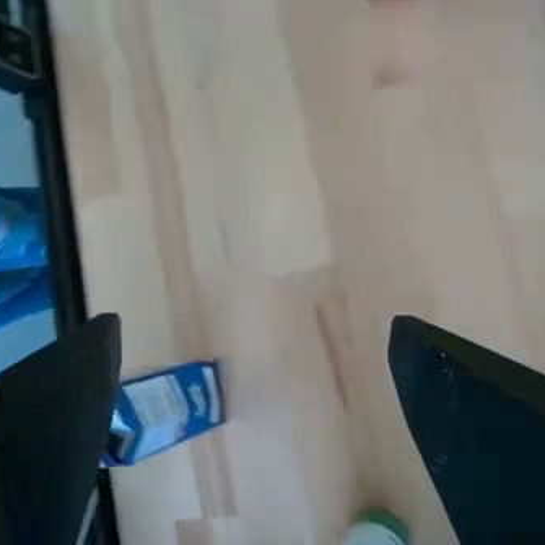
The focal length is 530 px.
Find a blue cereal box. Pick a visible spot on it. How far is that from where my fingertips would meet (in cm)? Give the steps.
Where the fingertips would meet: pixel (261, 338), depth ≈ 10.9 cm
Blue cereal box: pixel (168, 401), depth ≈ 26.8 cm
Forward = object depth - fingertip depth = 26.8 - 10.9 = 15.9 cm
Right of the fingertips ≈ -3.2 cm
Down from the fingertips ≈ 5.9 cm
Straight-line distance = √(forward² + right² + down²) = √(15.9² + (-3.2)² + 5.9²) = 17.3 cm
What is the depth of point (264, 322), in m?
0.337
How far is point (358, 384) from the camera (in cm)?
30.9
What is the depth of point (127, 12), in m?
0.408
